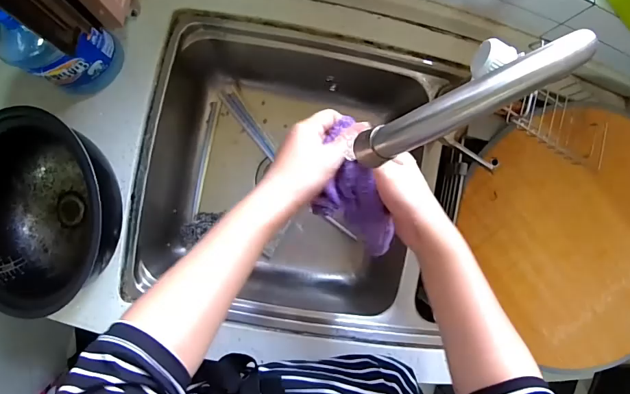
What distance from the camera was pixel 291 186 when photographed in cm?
37.5

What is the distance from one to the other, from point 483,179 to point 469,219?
65 millimetres

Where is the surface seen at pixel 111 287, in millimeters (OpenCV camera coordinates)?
(-283, 127, 528)

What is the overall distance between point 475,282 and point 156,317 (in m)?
0.27

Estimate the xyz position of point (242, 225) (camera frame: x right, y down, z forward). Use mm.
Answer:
(-62, 25, 356)

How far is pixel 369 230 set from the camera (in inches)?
19.65

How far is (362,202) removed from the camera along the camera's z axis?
44.5 cm

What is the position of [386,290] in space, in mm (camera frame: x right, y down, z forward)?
(106, 141, 615)

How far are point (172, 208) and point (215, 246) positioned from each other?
40.8 centimetres

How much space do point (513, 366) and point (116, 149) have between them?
1.757ft

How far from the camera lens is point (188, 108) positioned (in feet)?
2.26

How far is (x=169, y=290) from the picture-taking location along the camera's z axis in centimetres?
31.4

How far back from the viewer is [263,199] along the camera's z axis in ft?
1.21

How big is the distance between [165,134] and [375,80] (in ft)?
1.30

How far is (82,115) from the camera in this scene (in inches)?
20.52

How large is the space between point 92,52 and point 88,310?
35.1cm

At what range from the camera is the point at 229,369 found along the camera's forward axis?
0.47 meters

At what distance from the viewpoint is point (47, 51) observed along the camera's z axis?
1.264 ft
